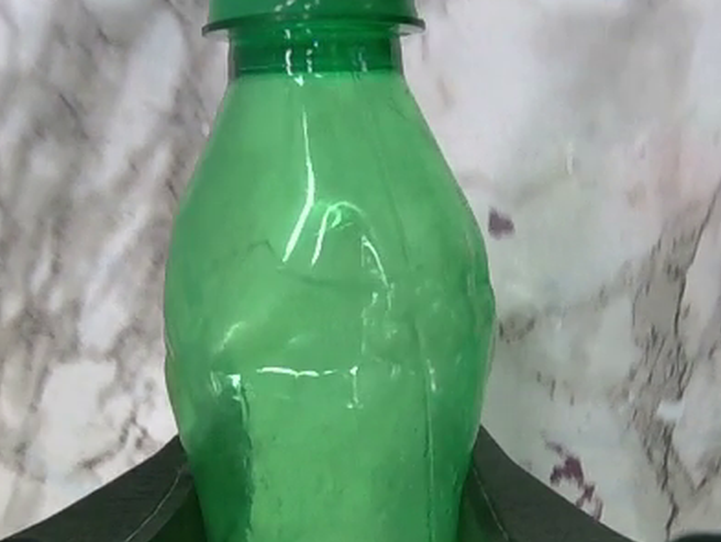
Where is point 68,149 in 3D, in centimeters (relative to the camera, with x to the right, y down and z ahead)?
(-11.6, -4.8, 29.1)

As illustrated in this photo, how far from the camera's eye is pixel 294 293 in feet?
0.301

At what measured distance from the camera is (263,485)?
0.313 ft

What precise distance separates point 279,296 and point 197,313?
12 millimetres

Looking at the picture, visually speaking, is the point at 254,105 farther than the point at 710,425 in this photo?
No

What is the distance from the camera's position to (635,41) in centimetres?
23.7

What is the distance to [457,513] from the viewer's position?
87mm

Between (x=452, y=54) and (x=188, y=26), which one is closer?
(x=452, y=54)

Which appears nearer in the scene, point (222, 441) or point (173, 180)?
point (222, 441)

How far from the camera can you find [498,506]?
91 mm

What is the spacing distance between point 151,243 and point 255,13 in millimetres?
183

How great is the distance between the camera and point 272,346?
3.61 inches

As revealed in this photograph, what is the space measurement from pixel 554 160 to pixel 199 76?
0.458 ft

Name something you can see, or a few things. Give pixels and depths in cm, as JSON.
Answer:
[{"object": "green bottle", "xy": [331, 245], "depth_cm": 9.3}]

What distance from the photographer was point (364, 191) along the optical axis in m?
0.095

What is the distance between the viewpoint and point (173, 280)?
0.101 m

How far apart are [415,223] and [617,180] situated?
149 millimetres

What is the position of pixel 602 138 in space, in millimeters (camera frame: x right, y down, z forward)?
(77, -42, 231)
